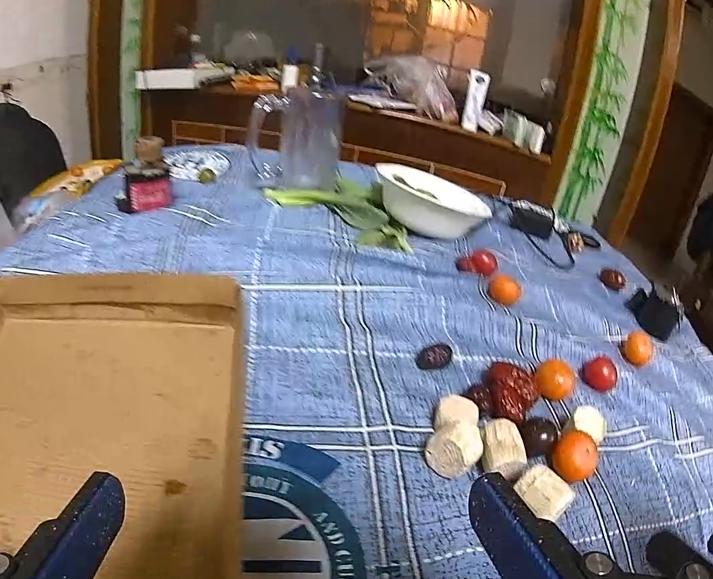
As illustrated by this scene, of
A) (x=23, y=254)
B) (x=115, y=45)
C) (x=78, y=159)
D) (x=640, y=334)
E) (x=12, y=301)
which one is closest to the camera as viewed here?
(x=12, y=301)

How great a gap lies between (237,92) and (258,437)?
1.041 metres

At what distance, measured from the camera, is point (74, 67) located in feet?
3.807

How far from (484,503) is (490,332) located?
26.0 centimetres

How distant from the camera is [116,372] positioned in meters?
0.219

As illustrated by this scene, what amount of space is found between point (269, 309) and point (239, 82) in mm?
946

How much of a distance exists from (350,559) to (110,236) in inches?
13.71

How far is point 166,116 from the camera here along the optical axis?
1096 mm

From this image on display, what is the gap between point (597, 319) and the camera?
41.3 cm

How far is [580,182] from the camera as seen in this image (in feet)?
3.606

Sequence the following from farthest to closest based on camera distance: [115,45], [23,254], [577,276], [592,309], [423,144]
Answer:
1. [115,45]
2. [423,144]
3. [577,276]
4. [592,309]
5. [23,254]

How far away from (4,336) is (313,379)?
0.776 ft

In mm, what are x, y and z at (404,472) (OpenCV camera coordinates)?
(29, 100, 209)

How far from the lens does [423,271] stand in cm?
39.8

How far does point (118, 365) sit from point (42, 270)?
15.0 centimetres

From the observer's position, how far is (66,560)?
0.180 feet

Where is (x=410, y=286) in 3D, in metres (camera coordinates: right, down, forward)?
(0.048, -0.003, 0.369)

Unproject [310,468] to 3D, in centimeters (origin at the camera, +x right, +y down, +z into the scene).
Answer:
(-2.3, 9.4, 20.0)

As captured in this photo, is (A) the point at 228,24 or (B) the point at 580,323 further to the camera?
(A) the point at 228,24

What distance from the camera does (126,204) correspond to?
1.349ft

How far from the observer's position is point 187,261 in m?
0.332

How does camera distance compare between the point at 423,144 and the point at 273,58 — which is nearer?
the point at 423,144

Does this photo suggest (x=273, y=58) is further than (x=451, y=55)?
Yes
